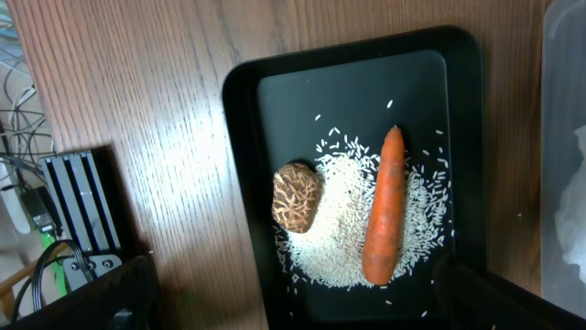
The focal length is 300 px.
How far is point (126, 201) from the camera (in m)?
0.310
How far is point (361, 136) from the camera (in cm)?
25.7
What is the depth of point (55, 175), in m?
0.296
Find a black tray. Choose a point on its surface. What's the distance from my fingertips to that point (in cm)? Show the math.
Where the fingertips would meet: at (292, 271), depth ≈ 9.5 cm
Black tray: at (416, 69), depth ≈ 23.9 cm
Ahead = object depth − fingertip depth = 23.9 − 9.5 = 14.4 cm
Right of the fingertips ≈ 9.8 cm
Down from the fingertips ≈ -11.2 cm
Total distance = √(ahead² + right² + down²) = √(14.4² + 9.8² + (-11.2)²) = 20.7 cm
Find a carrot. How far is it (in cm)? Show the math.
Position in the image: (385, 224)
Edges: (375, 283), (400, 131)
Span in pixels = √((400 − 375)² + (283 − 131)²) = 154 px
Real span ≈ 13.3 cm
Distance from the camera = focal length × real span ÷ span in pixels = 300 × 13.3 ÷ 154 = 25.9 cm
